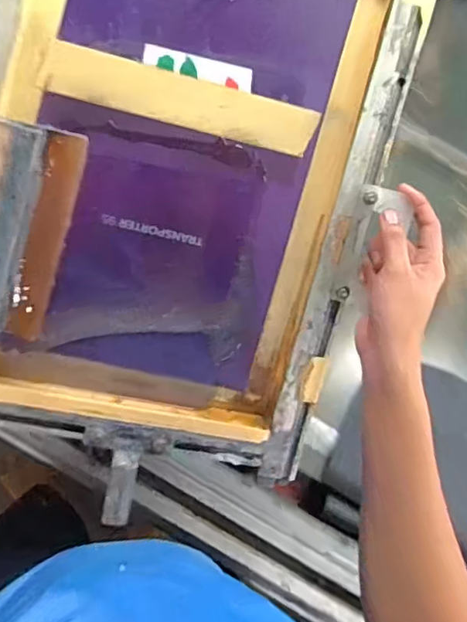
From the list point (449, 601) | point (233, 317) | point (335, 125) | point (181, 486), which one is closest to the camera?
point (449, 601)

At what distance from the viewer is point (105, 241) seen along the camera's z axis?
522 millimetres

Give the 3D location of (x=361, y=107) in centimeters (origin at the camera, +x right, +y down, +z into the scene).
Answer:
(12.2, -19.4, 49.5)

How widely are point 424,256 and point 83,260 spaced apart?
1.018ft

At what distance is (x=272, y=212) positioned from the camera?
542 millimetres

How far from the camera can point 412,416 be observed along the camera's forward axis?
1.523 feet

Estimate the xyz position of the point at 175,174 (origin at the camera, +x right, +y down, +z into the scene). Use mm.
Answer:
(-55, -134, 515)

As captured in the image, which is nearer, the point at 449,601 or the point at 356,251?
the point at 449,601

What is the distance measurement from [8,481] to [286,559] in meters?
0.80

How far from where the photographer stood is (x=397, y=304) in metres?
0.47

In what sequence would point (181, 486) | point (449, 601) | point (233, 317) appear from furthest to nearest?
point (181, 486) → point (233, 317) → point (449, 601)

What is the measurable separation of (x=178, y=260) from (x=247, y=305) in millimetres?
83

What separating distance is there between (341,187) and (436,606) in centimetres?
34.0

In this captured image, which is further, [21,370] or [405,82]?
[21,370]

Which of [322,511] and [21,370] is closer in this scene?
[21,370]

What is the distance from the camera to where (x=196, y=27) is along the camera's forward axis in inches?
18.46

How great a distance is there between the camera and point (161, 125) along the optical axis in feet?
1.63

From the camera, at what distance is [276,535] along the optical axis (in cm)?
73.9

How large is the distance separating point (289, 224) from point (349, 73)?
159mm

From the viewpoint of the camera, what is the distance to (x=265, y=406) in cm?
59.6

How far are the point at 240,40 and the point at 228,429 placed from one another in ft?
1.24

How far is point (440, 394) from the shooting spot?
83.5 cm

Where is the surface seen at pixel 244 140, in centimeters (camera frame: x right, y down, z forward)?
(1.1, -16.8, 51.4)
